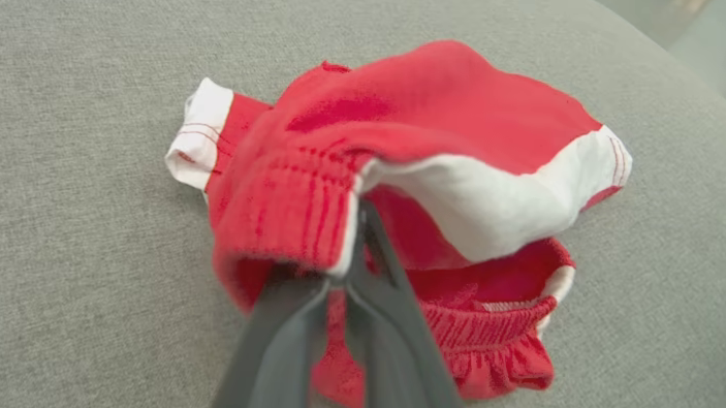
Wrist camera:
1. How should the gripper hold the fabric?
Pinch it gently, without snagging
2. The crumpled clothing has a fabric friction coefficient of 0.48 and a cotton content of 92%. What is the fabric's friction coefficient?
0.48
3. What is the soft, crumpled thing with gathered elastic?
It is a red and white piece of clothing.
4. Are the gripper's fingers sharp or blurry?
Blurry
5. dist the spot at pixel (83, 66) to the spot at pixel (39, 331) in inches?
About 5.5 inches
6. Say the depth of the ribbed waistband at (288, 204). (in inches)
About 3.4 inches
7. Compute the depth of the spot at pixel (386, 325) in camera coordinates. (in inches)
About 3.0 inches
